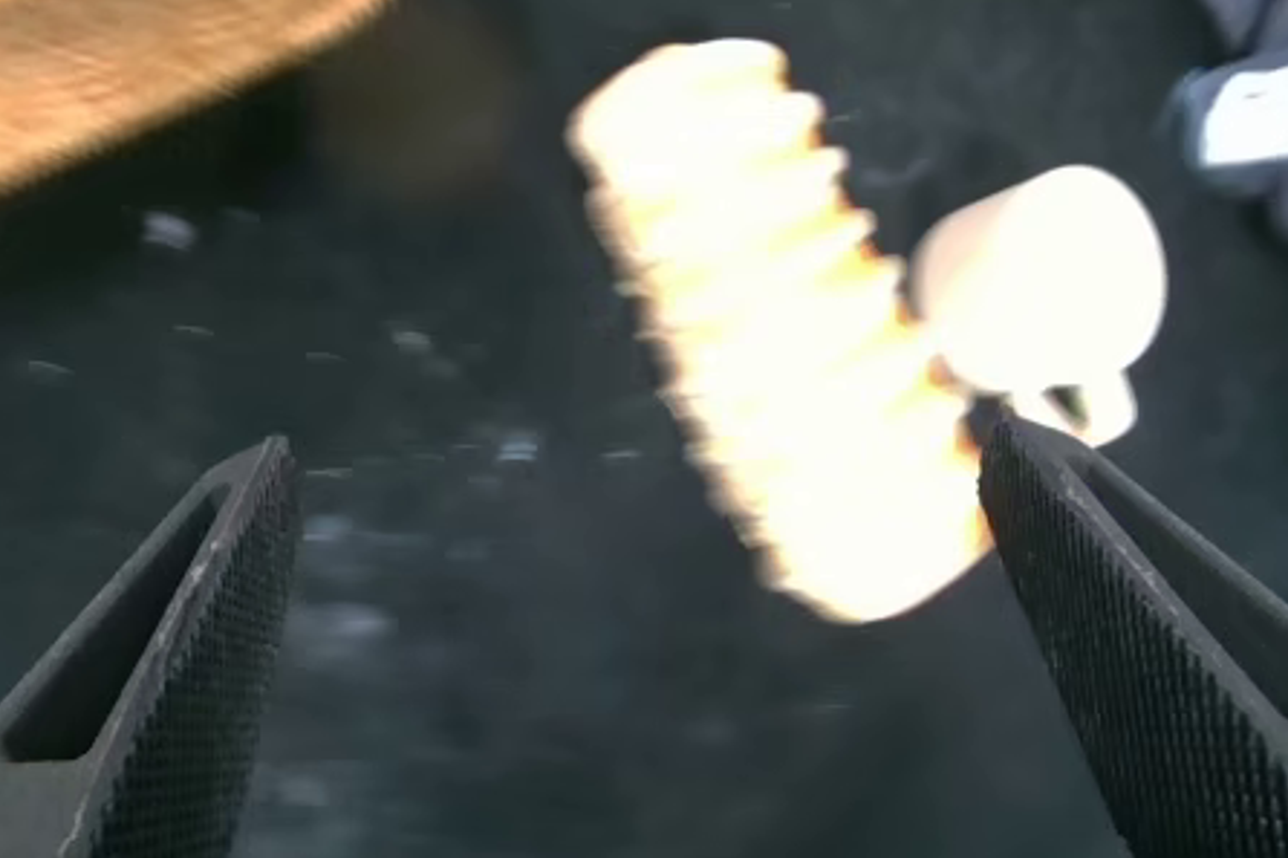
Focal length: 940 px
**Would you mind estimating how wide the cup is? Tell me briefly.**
Roughly 0.066 m.

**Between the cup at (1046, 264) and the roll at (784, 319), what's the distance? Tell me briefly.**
About 0.081 m.

